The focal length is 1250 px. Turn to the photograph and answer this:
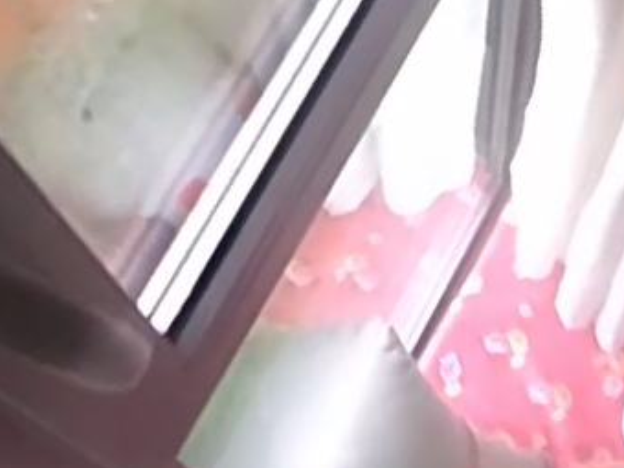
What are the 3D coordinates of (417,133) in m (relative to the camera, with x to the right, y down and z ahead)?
(0.145, -0.138, 1.714)

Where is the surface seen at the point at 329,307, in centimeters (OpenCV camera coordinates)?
(2.3, 9.4, 160.8)

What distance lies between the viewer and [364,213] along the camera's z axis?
1.703 metres

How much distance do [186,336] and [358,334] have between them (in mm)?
661

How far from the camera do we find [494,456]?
1492mm

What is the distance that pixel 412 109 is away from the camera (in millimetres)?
1703

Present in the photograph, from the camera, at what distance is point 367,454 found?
1285 mm

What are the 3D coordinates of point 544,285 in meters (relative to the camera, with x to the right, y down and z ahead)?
(0.297, 0.066, 1.587)

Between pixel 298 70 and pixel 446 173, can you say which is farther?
pixel 446 173

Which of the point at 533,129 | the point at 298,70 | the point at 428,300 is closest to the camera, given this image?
the point at 298,70

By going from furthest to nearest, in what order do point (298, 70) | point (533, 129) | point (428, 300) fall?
point (428, 300), point (533, 129), point (298, 70)

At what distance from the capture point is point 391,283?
163.1 centimetres

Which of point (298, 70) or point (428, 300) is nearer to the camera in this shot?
point (298, 70)

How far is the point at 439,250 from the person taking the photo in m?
1.655

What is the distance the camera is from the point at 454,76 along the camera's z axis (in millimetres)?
1681

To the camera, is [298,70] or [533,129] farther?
[533,129]

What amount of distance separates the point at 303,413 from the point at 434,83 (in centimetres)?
55.9

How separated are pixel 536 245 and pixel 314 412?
1.323 feet

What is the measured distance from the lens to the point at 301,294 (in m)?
1.629

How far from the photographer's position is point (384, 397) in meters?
1.293

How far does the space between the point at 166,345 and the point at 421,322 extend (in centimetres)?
96.1

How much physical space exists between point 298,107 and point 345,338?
649 millimetres

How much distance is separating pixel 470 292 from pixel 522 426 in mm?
185
